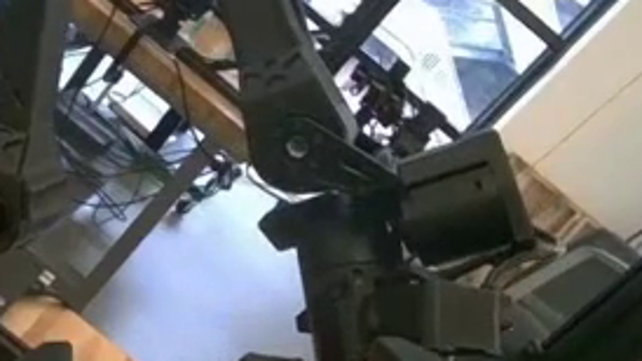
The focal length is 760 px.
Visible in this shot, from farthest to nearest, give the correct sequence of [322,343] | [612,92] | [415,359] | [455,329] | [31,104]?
[612,92] → [31,104] → [322,343] → [455,329] → [415,359]

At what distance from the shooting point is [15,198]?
1.521ft

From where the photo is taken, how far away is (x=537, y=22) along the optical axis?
13.354 ft

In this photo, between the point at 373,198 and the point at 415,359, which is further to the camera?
the point at 373,198

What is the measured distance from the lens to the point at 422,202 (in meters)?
0.447

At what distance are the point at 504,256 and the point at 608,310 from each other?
3.11 inches

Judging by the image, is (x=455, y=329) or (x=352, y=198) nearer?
(x=455, y=329)

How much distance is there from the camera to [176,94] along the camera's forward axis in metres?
1.691

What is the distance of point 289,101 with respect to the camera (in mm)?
440

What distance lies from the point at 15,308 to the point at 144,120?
2505 millimetres

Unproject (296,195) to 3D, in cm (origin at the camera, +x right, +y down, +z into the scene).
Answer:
(-1.6, 0.9, 44.7)

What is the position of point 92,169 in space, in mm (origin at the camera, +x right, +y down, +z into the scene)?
(-797, -39, 2569)

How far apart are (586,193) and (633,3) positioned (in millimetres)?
941

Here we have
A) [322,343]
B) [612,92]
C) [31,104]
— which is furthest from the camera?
[612,92]

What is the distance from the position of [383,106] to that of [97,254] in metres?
0.978

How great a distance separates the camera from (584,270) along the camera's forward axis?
7.490 ft

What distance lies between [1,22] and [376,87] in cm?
201.9

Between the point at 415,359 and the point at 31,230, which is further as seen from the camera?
the point at 31,230

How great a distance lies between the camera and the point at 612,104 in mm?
4153

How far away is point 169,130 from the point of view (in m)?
3.093

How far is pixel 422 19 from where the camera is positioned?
4.067m

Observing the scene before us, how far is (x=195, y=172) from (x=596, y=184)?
2948mm

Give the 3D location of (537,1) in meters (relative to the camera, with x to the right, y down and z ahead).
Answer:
(1.027, -0.871, 4.090)
